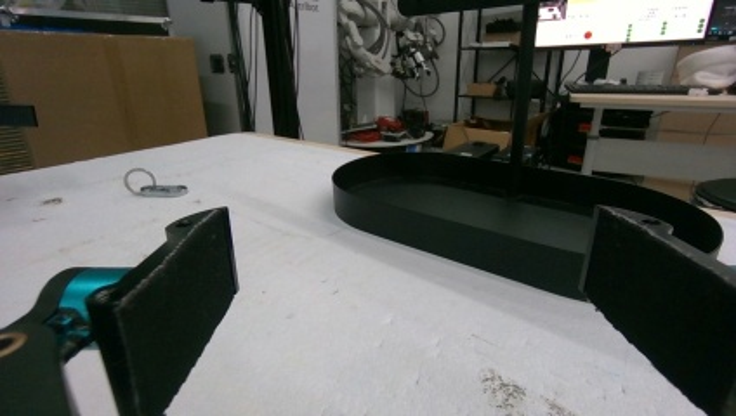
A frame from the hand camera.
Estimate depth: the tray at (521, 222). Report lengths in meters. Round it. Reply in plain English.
The range from the camera to the tray at (521, 222) is 0.31 m.
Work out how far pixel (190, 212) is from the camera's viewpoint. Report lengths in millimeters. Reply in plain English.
Pixel (190, 212) has a depth from the camera of 356 mm.
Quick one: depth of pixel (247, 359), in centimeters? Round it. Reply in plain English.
Pixel (247, 359) lies at roughly 18 cm from the camera.
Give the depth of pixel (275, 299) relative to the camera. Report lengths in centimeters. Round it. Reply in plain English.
In this image, the depth of pixel (275, 299) is roughly 22 cm.
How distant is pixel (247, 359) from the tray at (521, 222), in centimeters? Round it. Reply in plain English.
The straight-line distance between the tray at (521, 222) and pixel (247, 359) is 24 cm.
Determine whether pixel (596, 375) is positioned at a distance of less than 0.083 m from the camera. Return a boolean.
false
